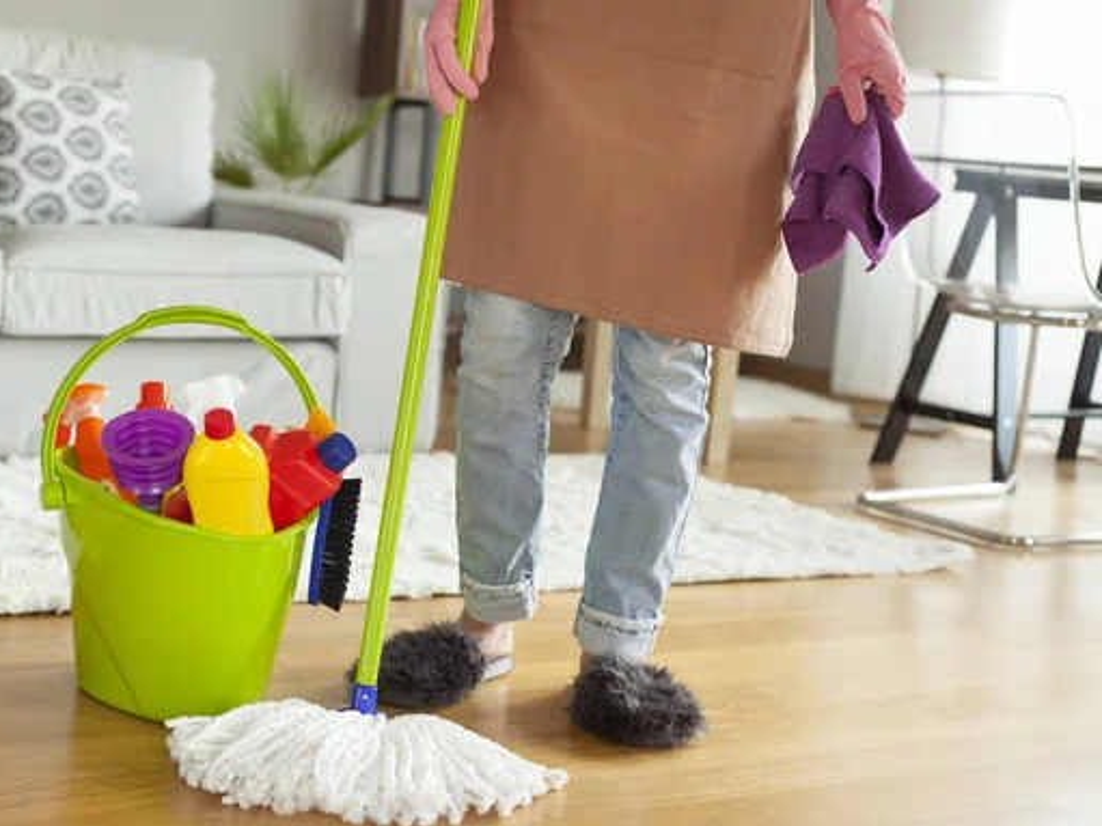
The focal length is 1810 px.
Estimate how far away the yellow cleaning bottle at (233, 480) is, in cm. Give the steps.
Edge pixels: (221, 407), (230, 535)
Physical span parallel to the image plane ≈ 11.9 cm
Span in pixels = √((230 − 221)² + (535 − 407)²) = 128 px
Depth = focal length × physical span ÷ span in pixels = 1810 × 11.9 ÷ 128 = 168.3 cm
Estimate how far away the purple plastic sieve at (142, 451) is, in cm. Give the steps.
Edge pixels: (147, 408), (147, 505)
Physical span parallel to the image plane ≈ 9.3 cm
Span in pixels = 505 − 408 = 97 px
Depth = focal length × physical span ÷ span in pixels = 1810 × 9.3 ÷ 97 = 173.5 cm
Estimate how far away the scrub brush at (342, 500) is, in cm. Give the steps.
Edge pixels: (331, 420), (331, 609)
Physical span parallel to the image plane ≈ 18.7 cm
Span in pixels = 609 − 420 = 189 px
Depth = focal length × physical span ÷ span in pixels = 1810 × 18.7 ÷ 189 = 179.1 cm
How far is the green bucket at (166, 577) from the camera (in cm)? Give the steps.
Edge pixels: (187, 305), (161, 722)
Physical span parallel to the image plane ≈ 39.5 cm
Span in pixels = √((187 − 161)² + (722 − 305)²) = 418 px
Depth = focal length × physical span ÷ span in pixels = 1810 × 39.5 ÷ 418 = 171.0 cm
